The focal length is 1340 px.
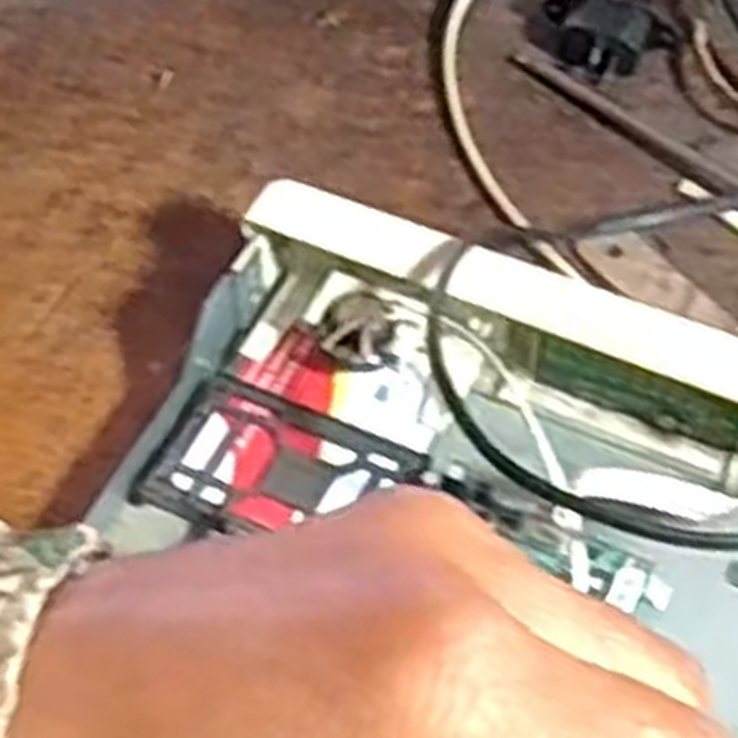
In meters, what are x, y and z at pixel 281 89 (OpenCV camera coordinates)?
(-0.030, -0.096, 0.457)

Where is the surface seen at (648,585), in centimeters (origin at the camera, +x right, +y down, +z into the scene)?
(7.0, 5.4, 33.7)

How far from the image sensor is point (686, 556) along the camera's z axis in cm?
34.4

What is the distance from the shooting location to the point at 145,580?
208 mm

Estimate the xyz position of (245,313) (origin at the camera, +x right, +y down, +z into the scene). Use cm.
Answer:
(-3.5, -1.6, 37.6)

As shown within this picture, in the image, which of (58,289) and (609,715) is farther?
(58,289)

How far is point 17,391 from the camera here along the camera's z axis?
38.0 centimetres

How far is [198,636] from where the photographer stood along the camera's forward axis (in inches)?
7.54

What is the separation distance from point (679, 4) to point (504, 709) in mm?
366

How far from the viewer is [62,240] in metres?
0.416

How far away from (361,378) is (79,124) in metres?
0.149

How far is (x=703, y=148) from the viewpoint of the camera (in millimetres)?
435

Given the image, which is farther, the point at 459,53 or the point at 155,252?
the point at 459,53

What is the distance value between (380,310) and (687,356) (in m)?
0.085

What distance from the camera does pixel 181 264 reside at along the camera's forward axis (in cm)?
40.5

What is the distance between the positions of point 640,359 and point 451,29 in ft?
0.527

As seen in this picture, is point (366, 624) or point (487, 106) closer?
point (366, 624)

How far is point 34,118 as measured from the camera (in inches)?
17.57

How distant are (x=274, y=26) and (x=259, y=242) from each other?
0.136 metres

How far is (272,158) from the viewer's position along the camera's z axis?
43.9 centimetres

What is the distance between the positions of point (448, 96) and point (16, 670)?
30.2cm

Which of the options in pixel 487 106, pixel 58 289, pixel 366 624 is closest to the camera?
pixel 366 624

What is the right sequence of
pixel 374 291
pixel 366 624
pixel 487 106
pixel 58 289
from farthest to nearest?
1. pixel 487 106
2. pixel 58 289
3. pixel 374 291
4. pixel 366 624
